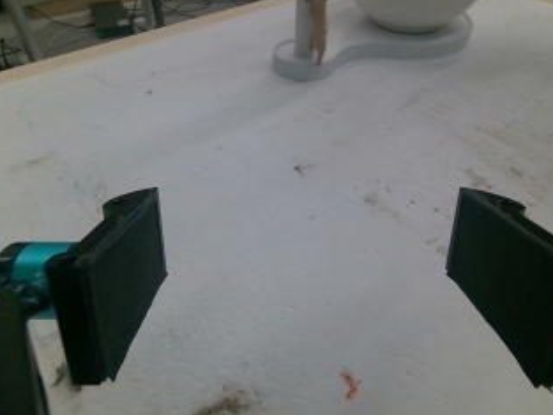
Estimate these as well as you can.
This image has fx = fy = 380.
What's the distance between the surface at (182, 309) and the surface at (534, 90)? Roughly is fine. Somewhere around 14 inches.
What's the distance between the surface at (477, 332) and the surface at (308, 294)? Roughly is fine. Somewhere around 3 inches.
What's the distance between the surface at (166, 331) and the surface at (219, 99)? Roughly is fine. Somewhere around 8 inches.
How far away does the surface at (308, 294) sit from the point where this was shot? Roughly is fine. Around 7 inches.
